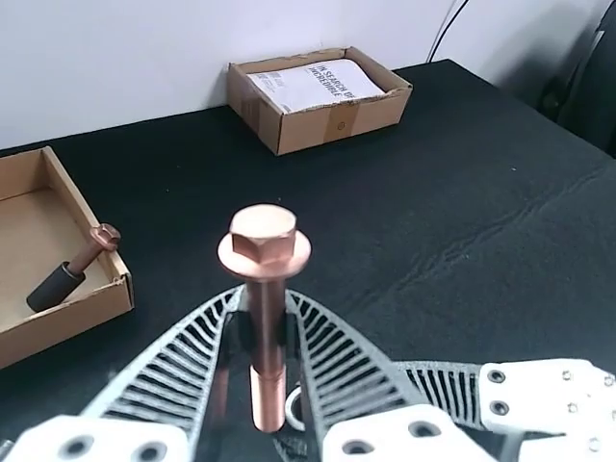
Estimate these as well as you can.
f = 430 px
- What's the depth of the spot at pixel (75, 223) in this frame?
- 0.342 metres
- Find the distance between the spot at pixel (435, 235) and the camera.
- 0.411 metres
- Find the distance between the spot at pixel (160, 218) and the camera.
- 0.365 metres
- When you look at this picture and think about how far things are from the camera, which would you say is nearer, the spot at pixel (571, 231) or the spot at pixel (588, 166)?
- the spot at pixel (571, 231)
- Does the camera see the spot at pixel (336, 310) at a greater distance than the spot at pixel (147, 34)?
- no
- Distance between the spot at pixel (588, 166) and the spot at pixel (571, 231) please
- 0.156 metres
